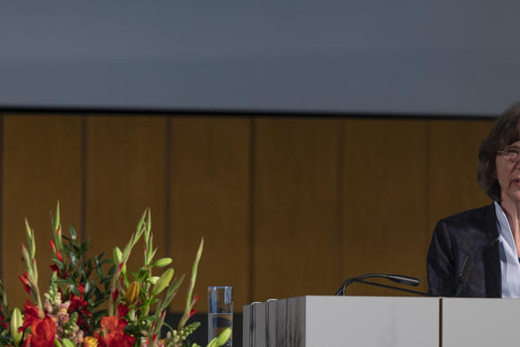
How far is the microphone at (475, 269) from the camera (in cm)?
758.6
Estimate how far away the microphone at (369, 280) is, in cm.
743.9
